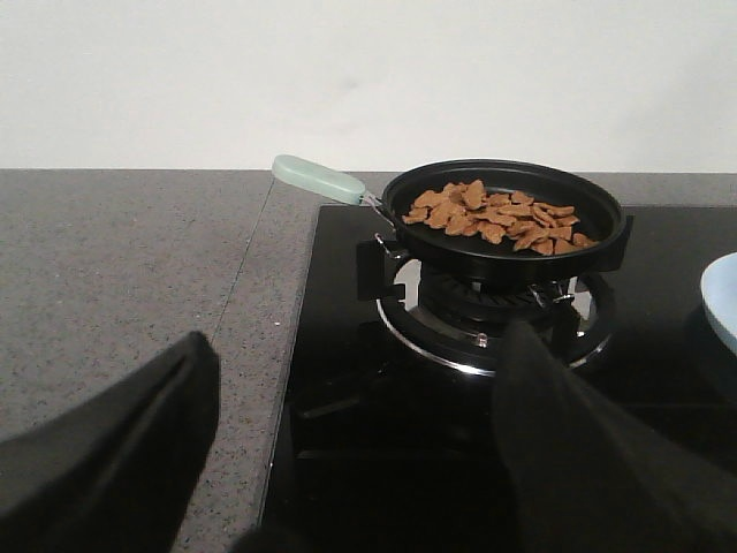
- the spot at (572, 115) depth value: 26 inches.
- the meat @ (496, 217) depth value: 16 inches.
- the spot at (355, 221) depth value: 22 inches.
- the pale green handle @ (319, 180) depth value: 15 inches.
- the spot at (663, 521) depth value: 3 inches.
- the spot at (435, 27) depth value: 24 inches.
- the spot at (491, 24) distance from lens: 23 inches.
